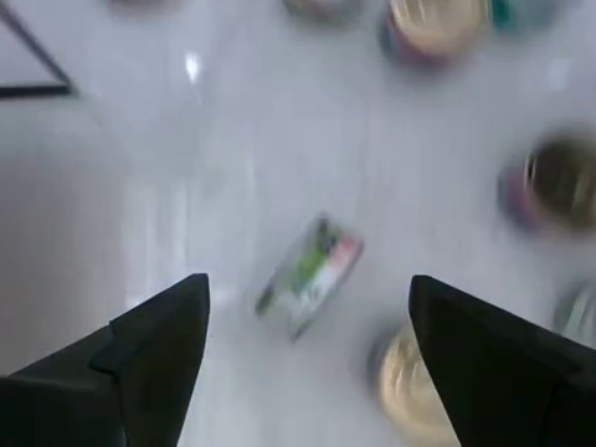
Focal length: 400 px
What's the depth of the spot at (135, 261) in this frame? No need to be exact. The spot at (135, 261) sits about 31 cm away.
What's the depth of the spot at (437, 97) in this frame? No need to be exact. The spot at (437, 97) sits about 37 cm away.
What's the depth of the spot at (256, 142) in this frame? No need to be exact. The spot at (256, 142) sits about 34 cm away.
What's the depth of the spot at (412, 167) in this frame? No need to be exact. The spot at (412, 167) sits about 35 cm away.
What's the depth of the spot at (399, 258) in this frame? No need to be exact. The spot at (399, 258) sits about 34 cm away.
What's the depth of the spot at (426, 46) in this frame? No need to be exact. The spot at (426, 46) sits about 33 cm away.
